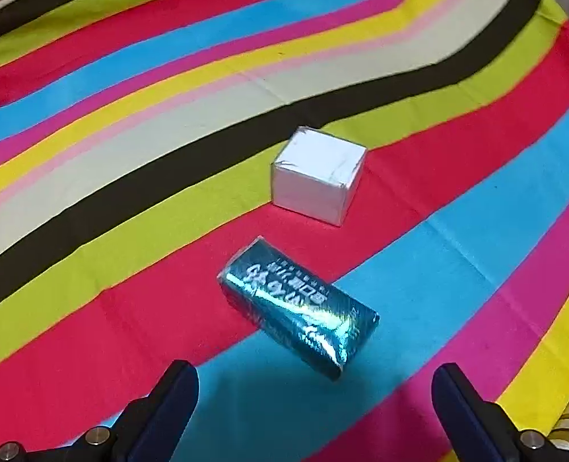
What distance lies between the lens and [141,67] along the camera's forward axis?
1.126ft

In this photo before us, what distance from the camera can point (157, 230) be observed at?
0.203 meters

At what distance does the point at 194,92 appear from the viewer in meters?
0.303

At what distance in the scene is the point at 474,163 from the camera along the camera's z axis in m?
0.245

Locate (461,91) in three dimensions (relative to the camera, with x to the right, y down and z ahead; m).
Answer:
(0.183, -0.154, 0.318)

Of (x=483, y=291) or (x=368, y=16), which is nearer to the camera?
(x=483, y=291)

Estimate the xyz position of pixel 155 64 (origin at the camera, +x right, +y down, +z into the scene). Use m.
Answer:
(-0.147, -0.191, 0.346)

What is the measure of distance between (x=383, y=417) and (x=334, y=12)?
48.3 cm

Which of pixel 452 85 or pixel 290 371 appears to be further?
pixel 452 85

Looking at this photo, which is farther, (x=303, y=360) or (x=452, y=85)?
(x=452, y=85)

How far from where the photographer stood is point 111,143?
10.23 inches

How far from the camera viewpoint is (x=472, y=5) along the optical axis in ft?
1.172

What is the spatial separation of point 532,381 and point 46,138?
426 millimetres

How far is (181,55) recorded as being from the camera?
1.170 ft

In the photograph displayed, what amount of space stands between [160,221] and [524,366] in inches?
9.04

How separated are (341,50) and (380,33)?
0.272ft

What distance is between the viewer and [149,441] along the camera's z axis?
72 millimetres

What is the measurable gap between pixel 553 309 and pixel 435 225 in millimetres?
97

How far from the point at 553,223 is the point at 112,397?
0.311m

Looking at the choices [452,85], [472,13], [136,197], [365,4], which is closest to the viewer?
[136,197]

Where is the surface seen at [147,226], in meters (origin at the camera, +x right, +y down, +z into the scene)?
(-0.085, -0.004, 0.204)

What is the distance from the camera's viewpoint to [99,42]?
353 millimetres

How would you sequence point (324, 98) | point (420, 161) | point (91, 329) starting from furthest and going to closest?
point (324, 98) → point (420, 161) → point (91, 329)
